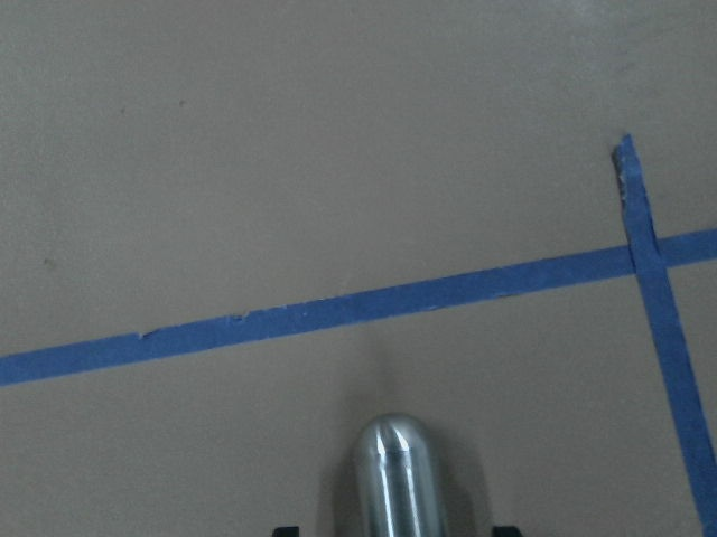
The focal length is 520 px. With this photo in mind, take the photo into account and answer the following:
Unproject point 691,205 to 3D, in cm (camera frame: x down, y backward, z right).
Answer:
(-2.2, -17.1, 11.0)

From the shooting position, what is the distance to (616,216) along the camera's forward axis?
0.562 ft

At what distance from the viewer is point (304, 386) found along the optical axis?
167 mm

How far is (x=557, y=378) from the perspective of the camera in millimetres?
165

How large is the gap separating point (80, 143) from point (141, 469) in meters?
0.112

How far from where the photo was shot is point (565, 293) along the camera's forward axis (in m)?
0.169

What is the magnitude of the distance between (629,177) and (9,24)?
0.738 feet

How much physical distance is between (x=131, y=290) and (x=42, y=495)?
7.1cm

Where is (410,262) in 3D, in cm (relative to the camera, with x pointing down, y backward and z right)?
(-0.3, -17.2, 1.7)

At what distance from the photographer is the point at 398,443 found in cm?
16.0

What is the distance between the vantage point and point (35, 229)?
0.177 metres

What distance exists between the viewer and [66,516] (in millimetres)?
164

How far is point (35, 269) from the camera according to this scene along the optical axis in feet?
0.575

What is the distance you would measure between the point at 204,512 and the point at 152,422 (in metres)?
0.033

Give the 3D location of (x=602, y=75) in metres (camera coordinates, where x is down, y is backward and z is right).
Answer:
(-0.067, -0.178, 0.083)

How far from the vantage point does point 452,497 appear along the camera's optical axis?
16.2 centimetres

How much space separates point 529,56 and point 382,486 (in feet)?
0.493

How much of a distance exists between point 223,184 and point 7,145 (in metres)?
0.078
